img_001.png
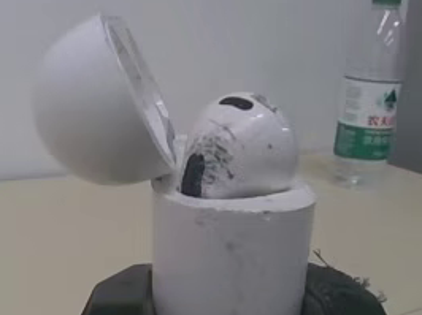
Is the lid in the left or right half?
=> left
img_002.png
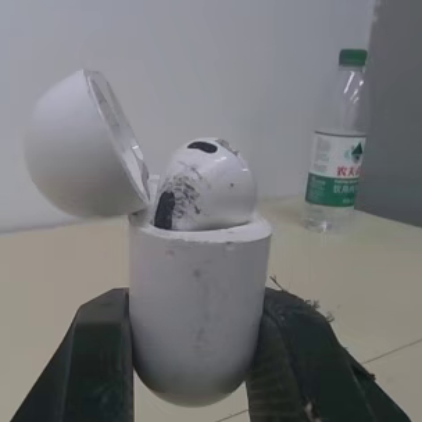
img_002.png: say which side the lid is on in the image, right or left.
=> left
